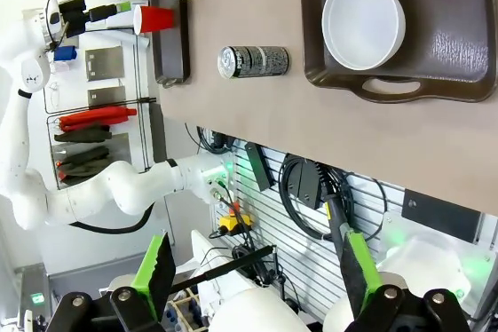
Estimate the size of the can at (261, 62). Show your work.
True span: about 12.0 cm
Edges: (217, 62), (288, 62)
Apparent span = 288 - 217 = 71 px
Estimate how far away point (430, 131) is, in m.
0.346
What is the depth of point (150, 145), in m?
4.276
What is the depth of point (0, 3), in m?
2.668
